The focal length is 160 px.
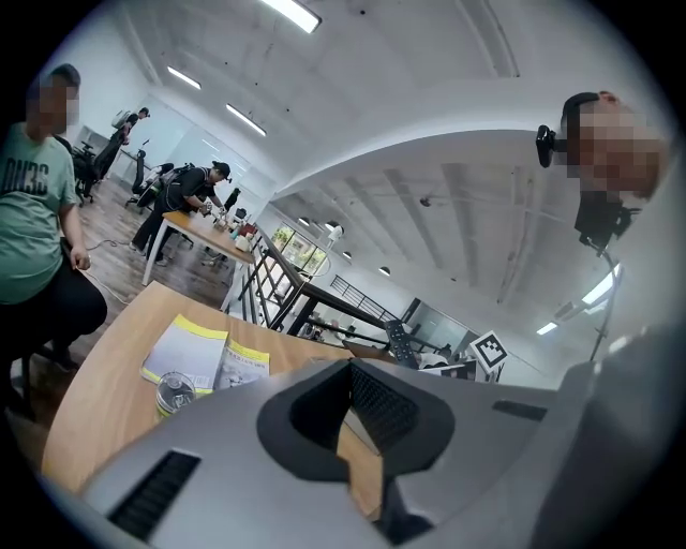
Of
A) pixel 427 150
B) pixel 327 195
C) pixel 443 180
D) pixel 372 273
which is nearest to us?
pixel 427 150

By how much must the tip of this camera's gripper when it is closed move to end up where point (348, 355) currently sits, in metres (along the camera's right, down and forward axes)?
(0.018, 0.487, 0.936)

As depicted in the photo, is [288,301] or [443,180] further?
[443,180]

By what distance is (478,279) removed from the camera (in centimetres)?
408.2

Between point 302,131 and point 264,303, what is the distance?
4045 mm

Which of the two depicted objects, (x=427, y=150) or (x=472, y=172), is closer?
(x=427, y=150)

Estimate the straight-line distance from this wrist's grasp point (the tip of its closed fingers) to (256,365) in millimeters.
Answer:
550

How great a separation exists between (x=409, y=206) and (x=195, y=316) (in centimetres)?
414.7

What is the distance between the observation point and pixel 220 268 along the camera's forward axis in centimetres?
259.0

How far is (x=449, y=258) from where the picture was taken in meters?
4.366

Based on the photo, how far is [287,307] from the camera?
987 millimetres

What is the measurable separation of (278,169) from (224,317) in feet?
16.016

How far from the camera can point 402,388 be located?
0.217 feet

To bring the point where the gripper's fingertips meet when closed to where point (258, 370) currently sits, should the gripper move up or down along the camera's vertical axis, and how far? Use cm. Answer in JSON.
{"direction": "down", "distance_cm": 26.5}

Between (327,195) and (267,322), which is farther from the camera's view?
(327,195)

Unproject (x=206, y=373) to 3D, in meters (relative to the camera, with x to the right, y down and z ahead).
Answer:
(-0.345, 0.242, 0.294)

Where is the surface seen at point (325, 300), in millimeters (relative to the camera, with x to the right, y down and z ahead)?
(-139, 171, 1130)

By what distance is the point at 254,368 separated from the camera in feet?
1.515

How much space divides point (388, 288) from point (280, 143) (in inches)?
246.57

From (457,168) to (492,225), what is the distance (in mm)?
1302

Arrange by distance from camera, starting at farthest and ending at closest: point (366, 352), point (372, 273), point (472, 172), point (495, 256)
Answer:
1. point (372, 273)
2. point (495, 256)
3. point (472, 172)
4. point (366, 352)

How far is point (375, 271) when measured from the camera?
6867 mm

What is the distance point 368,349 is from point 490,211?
3018 millimetres

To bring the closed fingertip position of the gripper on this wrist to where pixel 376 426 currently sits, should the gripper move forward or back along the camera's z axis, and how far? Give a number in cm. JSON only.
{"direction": "back", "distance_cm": 3.8}

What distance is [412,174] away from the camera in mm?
2703

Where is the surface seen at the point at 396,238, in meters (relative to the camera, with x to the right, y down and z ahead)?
(1.745, -1.305, 5.340)

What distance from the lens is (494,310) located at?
4.336 metres
